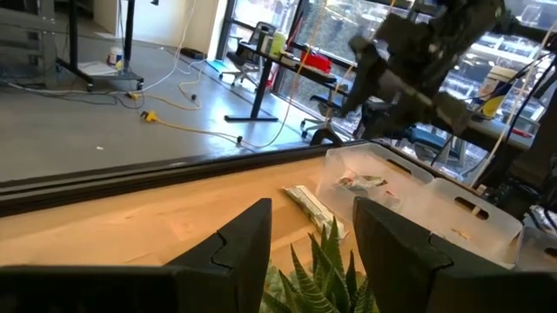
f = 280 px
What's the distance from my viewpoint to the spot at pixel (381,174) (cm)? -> around 66.3 cm
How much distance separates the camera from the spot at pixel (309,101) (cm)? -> around 348.0 cm
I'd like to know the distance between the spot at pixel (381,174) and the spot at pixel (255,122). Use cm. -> around 239.5 cm
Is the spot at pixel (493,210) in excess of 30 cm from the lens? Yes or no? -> yes
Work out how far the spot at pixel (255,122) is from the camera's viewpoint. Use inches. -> around 116.7 in
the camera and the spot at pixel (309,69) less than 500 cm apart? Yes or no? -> yes
